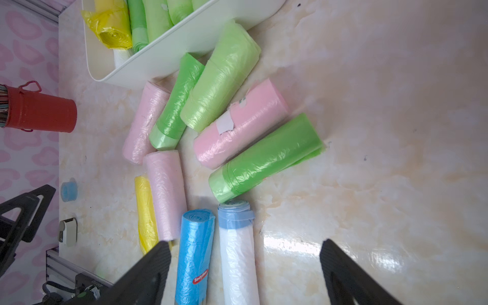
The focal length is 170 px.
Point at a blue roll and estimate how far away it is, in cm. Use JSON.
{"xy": [197, 219], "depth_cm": 25.5}
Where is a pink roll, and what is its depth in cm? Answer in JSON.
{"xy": [253, 116], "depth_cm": 19.9}
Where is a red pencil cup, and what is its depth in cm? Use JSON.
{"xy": [38, 111], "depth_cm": 42.2}
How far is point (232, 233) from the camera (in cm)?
21.7
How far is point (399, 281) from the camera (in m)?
0.177
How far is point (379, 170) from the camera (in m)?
0.185
